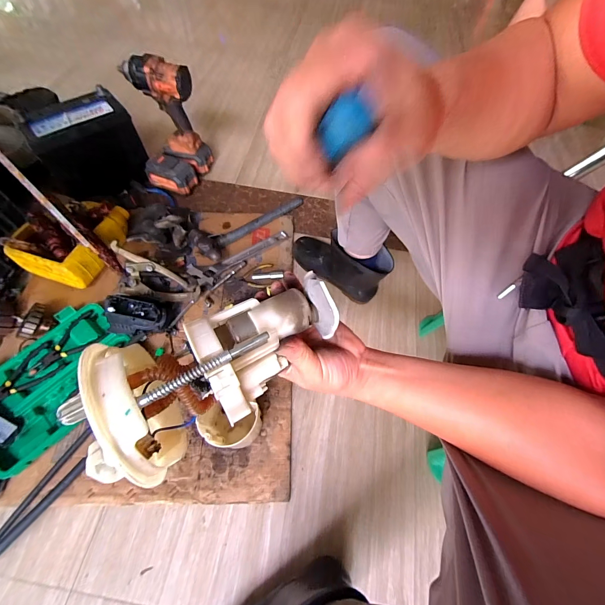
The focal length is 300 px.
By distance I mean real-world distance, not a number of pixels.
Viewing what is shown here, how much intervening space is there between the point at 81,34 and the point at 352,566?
2155 millimetres

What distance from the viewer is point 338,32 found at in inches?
5.44

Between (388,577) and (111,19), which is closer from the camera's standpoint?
(388,577)

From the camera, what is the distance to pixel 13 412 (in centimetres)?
59.0

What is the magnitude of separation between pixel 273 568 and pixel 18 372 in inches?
25.00

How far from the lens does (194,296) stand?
2.367 feet

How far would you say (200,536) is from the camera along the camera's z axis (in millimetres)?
538

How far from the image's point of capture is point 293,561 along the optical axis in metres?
0.511

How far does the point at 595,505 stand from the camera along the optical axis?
21.8 centimetres

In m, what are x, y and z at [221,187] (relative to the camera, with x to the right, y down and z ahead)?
(-0.252, -0.358, 0.934)

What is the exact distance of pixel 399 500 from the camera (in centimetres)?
56.8

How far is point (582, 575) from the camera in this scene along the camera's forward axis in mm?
188

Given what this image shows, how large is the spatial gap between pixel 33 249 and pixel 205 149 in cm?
52.9

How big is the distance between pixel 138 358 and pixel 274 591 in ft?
1.507

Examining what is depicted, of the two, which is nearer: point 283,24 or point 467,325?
point 467,325

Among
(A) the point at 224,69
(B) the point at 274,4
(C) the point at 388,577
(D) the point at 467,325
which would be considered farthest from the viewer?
(B) the point at 274,4

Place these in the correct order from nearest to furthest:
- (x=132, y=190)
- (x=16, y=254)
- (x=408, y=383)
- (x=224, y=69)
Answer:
(x=408, y=383) < (x=16, y=254) < (x=132, y=190) < (x=224, y=69)

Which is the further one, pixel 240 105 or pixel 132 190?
pixel 240 105

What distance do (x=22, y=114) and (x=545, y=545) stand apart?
3.808 feet

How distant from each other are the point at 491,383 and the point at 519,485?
0.082 m

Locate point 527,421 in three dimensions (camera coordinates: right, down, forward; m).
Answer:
(0.185, 0.098, 0.245)

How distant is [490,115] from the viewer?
228 millimetres

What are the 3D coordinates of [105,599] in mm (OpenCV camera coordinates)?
(-332, 502, 505)
